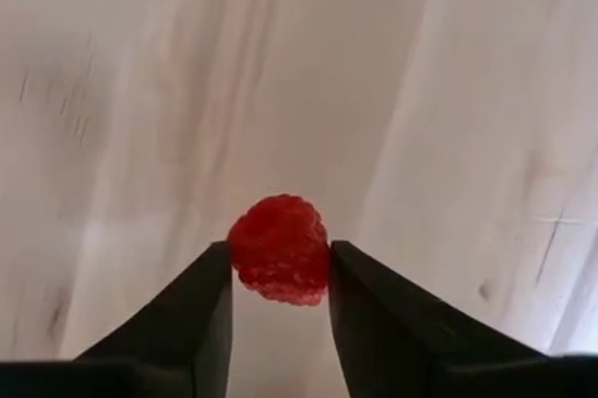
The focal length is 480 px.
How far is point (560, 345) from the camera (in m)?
0.185
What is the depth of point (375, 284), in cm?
8.1
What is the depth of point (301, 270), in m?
0.106
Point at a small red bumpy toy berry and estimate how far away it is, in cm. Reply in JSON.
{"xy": [279, 240], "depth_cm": 10.6}
